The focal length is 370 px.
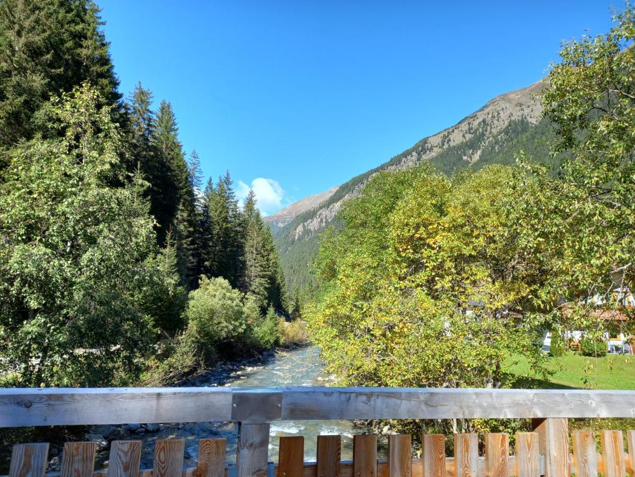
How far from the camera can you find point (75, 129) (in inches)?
351

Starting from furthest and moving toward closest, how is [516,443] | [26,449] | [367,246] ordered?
[367,246], [516,443], [26,449]

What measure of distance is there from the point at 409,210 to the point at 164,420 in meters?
11.5

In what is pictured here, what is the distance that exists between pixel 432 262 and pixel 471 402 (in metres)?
7.83

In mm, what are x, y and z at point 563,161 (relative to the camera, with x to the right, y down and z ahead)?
(5012, -1559, 7629)

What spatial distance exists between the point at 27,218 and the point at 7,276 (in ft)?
4.07

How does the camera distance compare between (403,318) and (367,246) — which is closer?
(403,318)

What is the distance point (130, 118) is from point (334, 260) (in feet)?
61.4

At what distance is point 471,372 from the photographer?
7906 mm

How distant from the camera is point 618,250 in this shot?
5781 mm

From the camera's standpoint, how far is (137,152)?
101 feet

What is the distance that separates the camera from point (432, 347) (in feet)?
25.0

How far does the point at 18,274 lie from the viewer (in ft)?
23.8

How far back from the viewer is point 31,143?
874cm

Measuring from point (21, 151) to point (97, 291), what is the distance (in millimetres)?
3775

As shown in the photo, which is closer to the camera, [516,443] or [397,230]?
[516,443]

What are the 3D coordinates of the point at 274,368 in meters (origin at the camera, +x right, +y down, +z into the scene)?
(-2.64, 7.92, 22.91)

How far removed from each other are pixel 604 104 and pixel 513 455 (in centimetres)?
793

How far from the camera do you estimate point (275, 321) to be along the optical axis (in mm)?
33688

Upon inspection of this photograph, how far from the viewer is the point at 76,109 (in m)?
9.28

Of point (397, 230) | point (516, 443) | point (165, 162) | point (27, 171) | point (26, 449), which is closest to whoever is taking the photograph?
point (26, 449)

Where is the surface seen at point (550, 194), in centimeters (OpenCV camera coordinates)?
(440, -82, 706)

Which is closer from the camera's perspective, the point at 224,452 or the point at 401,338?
the point at 224,452
